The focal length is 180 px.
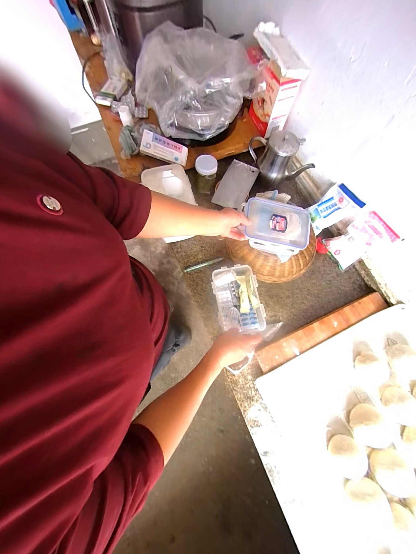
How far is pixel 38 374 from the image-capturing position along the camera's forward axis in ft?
0.396

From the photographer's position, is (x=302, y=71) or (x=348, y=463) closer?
(x=348, y=463)

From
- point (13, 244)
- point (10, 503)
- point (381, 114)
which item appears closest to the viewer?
point (10, 503)

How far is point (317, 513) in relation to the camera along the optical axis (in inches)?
16.46

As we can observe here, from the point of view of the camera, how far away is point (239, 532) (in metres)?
0.974

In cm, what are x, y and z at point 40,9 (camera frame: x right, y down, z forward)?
(-77.7, -124.0, 82.3)

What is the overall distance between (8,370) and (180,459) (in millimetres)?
1377

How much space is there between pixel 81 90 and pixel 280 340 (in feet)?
5.875

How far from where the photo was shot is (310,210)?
0.610m

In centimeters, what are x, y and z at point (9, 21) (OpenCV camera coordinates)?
(-99.6, -128.5, 89.3)

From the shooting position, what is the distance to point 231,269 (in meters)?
0.526

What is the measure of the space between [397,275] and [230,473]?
132.4cm

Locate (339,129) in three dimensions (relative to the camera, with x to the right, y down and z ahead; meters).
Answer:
(0.379, -0.424, 0.511)

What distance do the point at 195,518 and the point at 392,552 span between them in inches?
39.89

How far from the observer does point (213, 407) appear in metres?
1.086

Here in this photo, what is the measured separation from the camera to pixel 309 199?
0.677 meters

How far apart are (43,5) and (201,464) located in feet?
8.046

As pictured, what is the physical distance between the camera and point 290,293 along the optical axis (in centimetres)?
56.9

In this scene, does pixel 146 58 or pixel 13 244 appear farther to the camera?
pixel 146 58

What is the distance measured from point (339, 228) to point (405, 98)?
31.1 centimetres

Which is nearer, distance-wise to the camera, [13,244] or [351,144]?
[13,244]

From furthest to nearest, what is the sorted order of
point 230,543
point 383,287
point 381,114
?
point 230,543 > point 383,287 > point 381,114

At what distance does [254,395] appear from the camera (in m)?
0.483
